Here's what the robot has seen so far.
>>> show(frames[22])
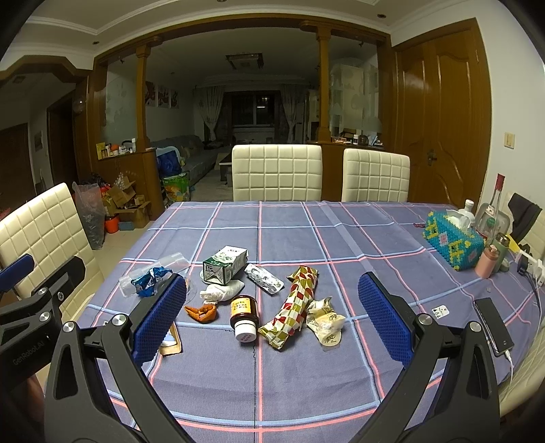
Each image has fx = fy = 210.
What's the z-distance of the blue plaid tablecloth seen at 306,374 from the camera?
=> 8.7 inches
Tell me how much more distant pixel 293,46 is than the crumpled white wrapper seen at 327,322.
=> 92.3 inches
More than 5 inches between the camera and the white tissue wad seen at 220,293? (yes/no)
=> Yes
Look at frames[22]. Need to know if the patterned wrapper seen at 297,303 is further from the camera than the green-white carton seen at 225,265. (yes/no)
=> No
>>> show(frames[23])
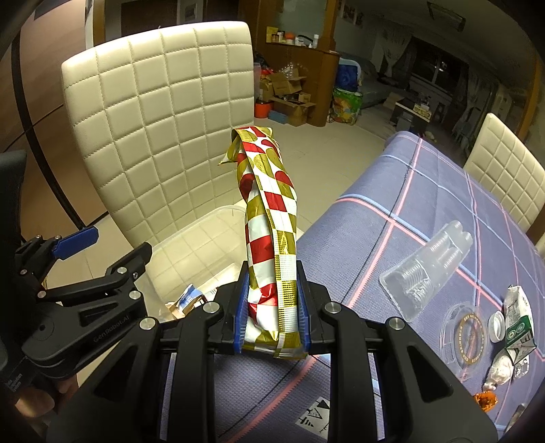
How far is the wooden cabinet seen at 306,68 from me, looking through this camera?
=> 68.0 inches
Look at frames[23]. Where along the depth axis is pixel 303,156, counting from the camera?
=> 65.9 inches
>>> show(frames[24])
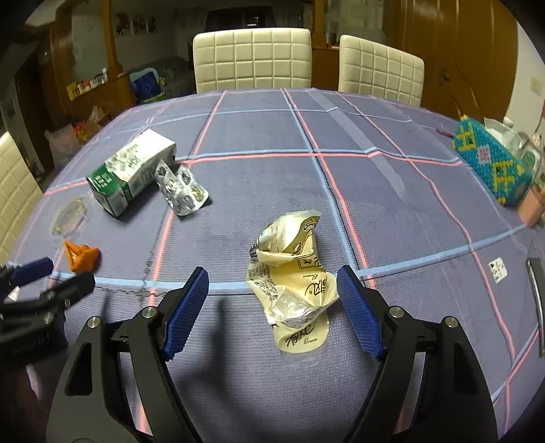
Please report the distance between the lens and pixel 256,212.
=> 7.2 inches
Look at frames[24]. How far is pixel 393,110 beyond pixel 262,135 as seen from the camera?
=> 5.4 inches
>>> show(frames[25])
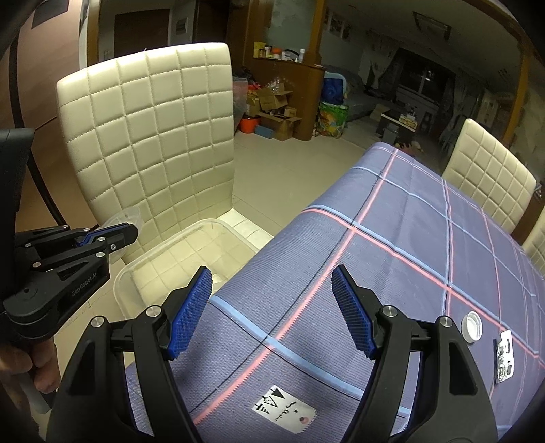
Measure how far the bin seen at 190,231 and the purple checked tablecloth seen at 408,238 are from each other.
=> 15.1 inches
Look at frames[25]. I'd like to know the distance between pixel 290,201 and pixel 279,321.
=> 52.2 inches
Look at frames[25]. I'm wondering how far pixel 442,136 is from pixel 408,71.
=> 76.1 inches
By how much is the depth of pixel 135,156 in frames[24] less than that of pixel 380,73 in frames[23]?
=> 148.7 inches
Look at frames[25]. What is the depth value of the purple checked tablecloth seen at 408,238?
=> 9.4 inches
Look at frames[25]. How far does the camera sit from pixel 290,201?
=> 57.5 inches
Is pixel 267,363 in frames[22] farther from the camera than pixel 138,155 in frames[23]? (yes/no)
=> No
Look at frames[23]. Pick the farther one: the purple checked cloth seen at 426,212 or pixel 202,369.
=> The purple checked cloth seen at 426,212
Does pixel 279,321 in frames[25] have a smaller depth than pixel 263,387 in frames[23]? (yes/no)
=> No
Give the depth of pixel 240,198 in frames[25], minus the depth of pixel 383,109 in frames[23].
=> -68.4 inches
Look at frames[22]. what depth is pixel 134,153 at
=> 77.2 inches
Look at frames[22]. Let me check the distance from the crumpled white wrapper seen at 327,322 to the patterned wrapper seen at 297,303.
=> 2.2 inches
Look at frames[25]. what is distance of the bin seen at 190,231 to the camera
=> 15.9 inches
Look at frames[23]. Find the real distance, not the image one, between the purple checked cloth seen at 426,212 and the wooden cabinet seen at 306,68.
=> 84.2 inches
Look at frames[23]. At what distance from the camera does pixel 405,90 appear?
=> 153.8 inches
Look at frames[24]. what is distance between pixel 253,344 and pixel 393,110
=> 22.6 inches
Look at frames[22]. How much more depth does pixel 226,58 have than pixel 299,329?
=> 109.9 inches
